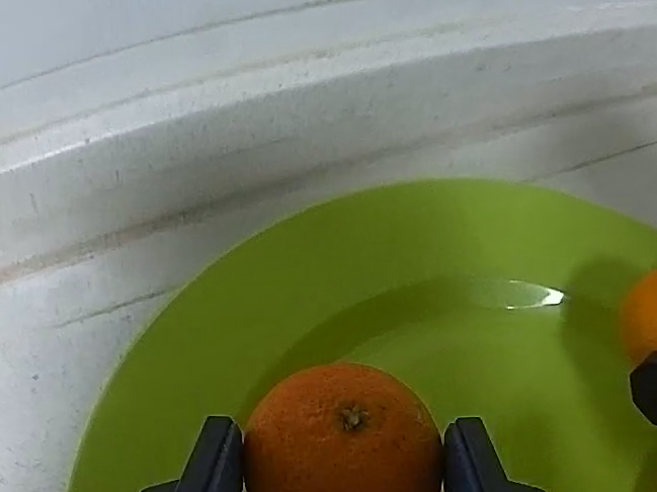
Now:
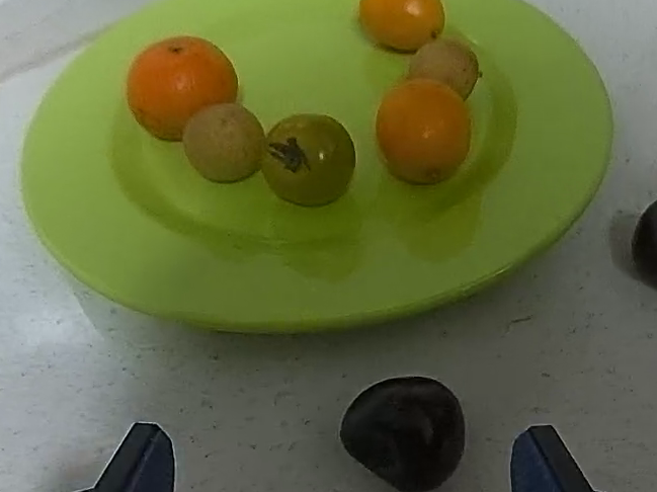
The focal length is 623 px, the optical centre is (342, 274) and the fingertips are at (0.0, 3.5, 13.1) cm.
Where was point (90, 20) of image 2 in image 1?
[136, 211]
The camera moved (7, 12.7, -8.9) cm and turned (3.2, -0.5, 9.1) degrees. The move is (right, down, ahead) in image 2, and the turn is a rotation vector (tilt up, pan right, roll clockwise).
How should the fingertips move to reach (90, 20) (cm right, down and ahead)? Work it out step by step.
Same point in image 1: (136, 211)
Lens distortion: too large to triangulate
Depth ≈ 28.2 cm
Right of the camera ≈ -12.9 cm
Down from the camera ≈ -13.0 cm
From the fingertips = (right, down, depth) - fingertips = (-12.9, -13.0, 28.2) - (0.0, 3.5, 13.1) = (-12.9, -16.5, 15.1) cm
Between the fingers? no
